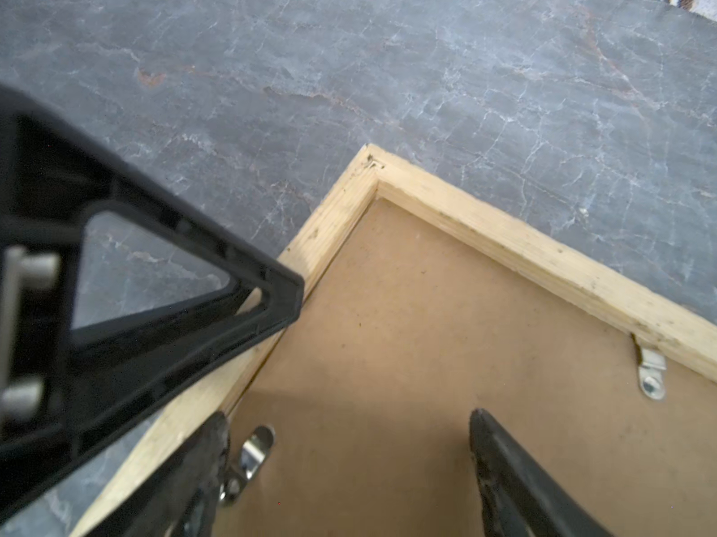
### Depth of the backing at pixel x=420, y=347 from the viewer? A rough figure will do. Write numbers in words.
eleven centimetres

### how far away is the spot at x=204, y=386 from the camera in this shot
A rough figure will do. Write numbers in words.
ten centimetres

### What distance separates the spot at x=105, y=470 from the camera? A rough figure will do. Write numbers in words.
ten centimetres

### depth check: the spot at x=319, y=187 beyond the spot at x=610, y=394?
yes

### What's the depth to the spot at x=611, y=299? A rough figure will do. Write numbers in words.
eleven centimetres

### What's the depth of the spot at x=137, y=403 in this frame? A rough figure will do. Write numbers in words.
seven centimetres

